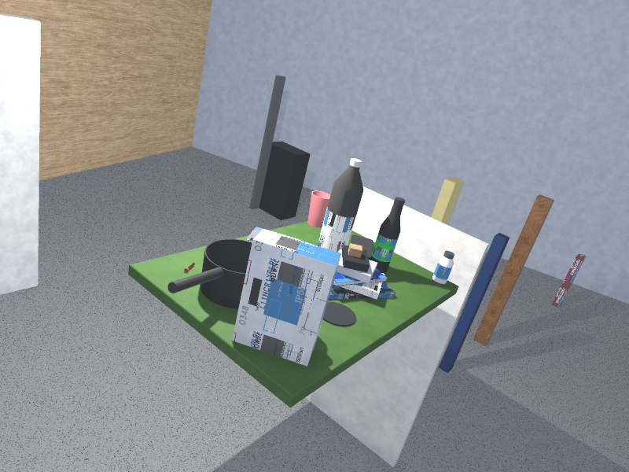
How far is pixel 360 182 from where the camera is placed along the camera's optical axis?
1.357m

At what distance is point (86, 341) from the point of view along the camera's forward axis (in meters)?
2.136

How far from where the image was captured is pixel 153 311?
244.2 cm

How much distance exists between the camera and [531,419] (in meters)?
2.380

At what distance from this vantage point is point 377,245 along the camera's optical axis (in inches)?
56.56

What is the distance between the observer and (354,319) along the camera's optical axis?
1.179m

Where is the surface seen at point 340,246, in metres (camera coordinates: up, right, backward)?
(-0.031, 0.077, -1.413)

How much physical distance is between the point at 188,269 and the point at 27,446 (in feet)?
3.260

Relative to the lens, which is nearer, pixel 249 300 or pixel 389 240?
pixel 249 300

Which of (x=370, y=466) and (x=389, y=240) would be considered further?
(x=370, y=466)

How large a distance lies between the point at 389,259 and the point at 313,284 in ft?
1.895

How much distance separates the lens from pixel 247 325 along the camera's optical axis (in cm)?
98.0

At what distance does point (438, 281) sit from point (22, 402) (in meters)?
1.551

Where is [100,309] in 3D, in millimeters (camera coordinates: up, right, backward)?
(-358, -1043, -2360)

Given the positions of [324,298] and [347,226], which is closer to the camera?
[324,298]

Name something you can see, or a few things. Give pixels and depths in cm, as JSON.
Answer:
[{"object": "cup", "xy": [318, 208], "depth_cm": 163.0}, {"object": "box", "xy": [285, 296], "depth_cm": 93.7}, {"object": "bottle", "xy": [342, 208], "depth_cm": 136.2}]

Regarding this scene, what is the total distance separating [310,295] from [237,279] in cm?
22.3

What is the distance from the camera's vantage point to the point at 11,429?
5.459 feet
